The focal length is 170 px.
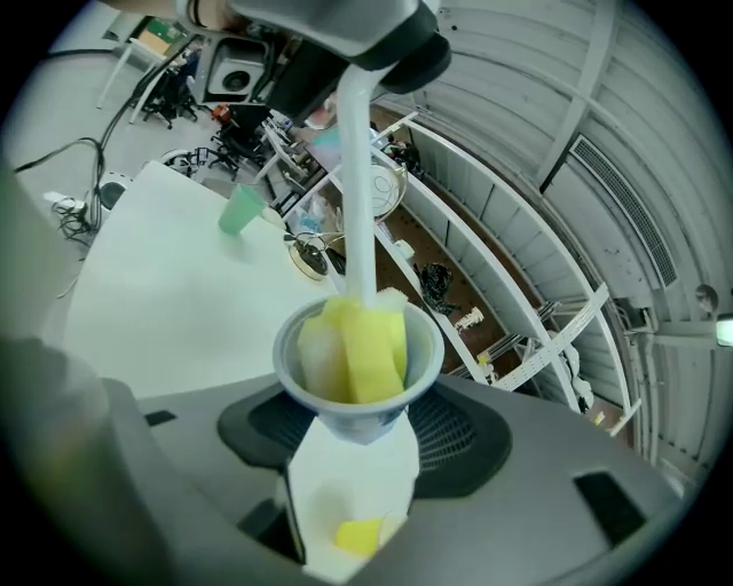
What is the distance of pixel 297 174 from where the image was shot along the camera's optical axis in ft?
7.807

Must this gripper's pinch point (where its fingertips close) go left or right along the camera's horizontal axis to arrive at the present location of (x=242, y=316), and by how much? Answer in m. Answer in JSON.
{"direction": "left", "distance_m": 0.189}

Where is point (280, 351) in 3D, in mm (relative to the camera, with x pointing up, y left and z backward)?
(-26, 34, -64)

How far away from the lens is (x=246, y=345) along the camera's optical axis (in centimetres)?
22.0

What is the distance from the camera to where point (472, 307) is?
1426 millimetres

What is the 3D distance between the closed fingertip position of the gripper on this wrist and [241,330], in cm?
21.6

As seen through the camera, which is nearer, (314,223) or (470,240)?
(470,240)

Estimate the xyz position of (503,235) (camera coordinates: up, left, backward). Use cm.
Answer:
(46.1, -121.2, -124.2)

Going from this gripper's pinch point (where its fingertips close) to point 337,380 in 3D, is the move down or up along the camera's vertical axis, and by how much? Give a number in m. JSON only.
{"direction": "up", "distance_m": 0.018}

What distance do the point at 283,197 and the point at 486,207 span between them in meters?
2.618

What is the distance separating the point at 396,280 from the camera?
176.2 cm

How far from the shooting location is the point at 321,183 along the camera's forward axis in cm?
144.3

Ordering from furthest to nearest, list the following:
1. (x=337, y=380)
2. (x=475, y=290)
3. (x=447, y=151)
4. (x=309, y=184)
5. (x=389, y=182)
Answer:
1. (x=309, y=184)
2. (x=475, y=290)
3. (x=447, y=151)
4. (x=389, y=182)
5. (x=337, y=380)

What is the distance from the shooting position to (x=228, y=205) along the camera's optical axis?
282 millimetres

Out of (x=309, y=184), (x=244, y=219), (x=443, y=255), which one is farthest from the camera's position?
(x=309, y=184)

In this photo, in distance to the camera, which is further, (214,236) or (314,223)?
(314,223)

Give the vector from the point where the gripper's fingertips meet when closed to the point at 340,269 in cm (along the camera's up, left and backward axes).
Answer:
(19.4, 17.7, -120.6)

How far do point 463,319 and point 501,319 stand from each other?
2.106 ft

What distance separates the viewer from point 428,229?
5.304 feet

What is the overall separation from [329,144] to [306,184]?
64.2 centimetres

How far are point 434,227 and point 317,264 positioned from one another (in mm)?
1314

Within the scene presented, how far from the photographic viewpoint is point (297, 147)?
2256 millimetres

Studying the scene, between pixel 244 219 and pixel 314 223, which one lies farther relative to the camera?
pixel 314 223

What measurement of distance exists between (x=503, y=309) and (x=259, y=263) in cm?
150.5

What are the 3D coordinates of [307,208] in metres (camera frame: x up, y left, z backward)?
(0.764, 0.552, -1.543)

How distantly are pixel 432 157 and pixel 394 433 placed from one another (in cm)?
200.5

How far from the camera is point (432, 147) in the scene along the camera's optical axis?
1237mm
